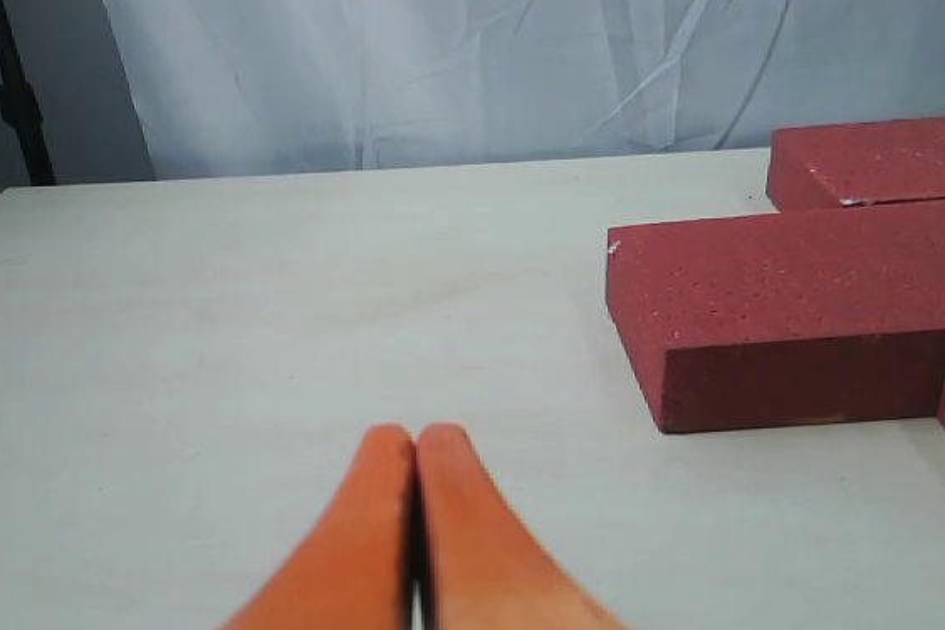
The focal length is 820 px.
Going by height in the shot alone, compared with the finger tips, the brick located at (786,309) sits higher.
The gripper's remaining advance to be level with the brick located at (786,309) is 9.8 inches.
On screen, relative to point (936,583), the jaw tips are higher.
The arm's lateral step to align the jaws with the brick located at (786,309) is 6.8 inches to the right.
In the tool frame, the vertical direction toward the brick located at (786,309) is down.
